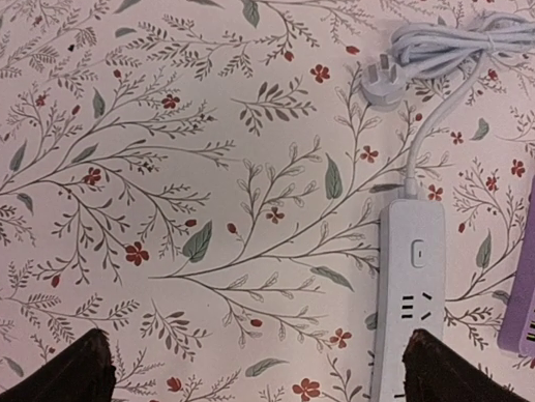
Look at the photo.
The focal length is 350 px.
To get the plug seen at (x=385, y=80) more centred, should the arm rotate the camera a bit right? yes
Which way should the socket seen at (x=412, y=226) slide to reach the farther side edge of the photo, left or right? left
